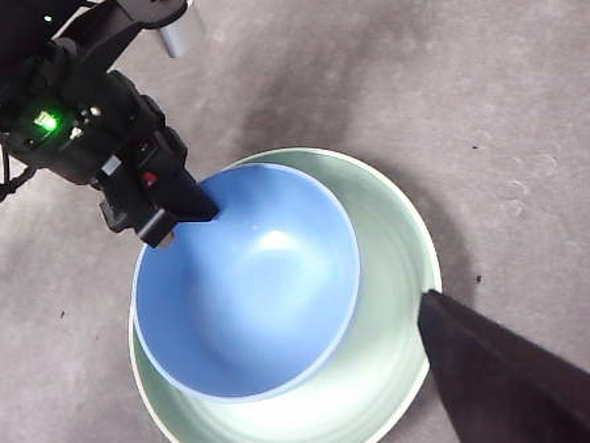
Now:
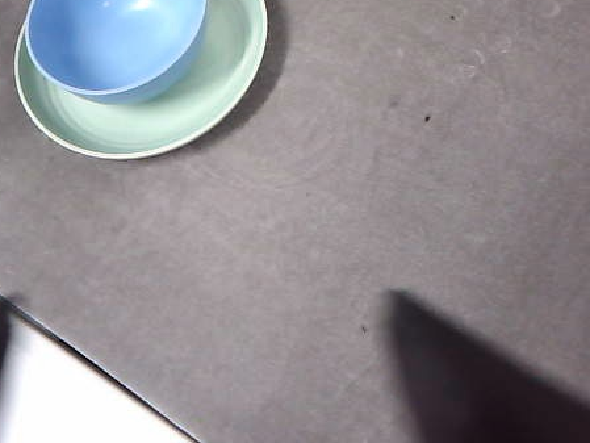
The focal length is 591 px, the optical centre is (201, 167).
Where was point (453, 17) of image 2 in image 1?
[476, 146]
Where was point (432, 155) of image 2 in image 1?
hidden
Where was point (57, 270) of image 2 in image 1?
out of view
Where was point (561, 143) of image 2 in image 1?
out of view
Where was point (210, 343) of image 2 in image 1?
out of view
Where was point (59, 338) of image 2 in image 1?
out of view
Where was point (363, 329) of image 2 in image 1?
out of view
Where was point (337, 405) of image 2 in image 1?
out of view
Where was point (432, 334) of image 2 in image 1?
on the gripper
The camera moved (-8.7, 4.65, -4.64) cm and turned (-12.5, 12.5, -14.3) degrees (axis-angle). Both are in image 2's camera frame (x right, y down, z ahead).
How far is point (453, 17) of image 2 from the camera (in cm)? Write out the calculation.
In image 1: (476, 146)
Lens distortion: small
With the camera's turn undone = (476, 146) rotated by (12.5, -12.5, 14.3) degrees = (348, 72)
Parallax in x = 348 - 453 = -105 px
Pixels from centre = 348 - 201 = 147 px
Depth = (focal length × move right - pixels from centre × move ahead) / parallax = (591 × (-8.7) - 147 × (-4.64)) / (-105) = (-5141.7 - (-682.08)) / (-105) = -4459.62 / (-105) = 42.5 cm
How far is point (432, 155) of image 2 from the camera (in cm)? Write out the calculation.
In image 1: hidden, so can't triangulate
Depth by eye ≈ 39.2 cm
